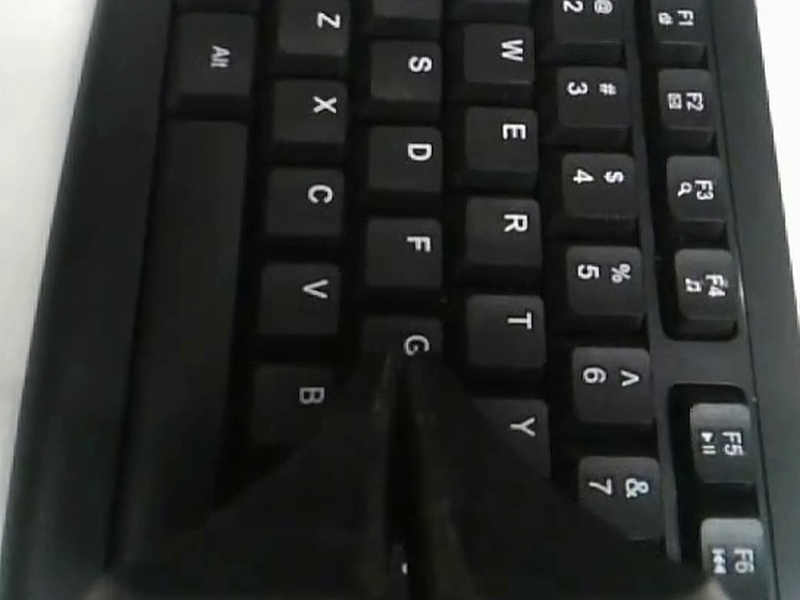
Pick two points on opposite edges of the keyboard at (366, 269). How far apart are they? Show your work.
Real size ≈ 14.4 cm
Endpoints: (46, 269), (788, 269)
Size in pixels = 788 - 46 = 742 px
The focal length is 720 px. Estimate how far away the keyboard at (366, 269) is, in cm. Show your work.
Depth = focal length × real size / size in pixels = 720 × 14.4 / 742 = 14.0 cm
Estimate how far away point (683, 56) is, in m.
0.151
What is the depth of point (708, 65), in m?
0.151
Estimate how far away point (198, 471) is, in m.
0.125
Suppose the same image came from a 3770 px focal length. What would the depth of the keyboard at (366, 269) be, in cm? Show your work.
Depth = focal length × real size / size in pixels = 3770 × 14.4 / 742 = 73.2 cm
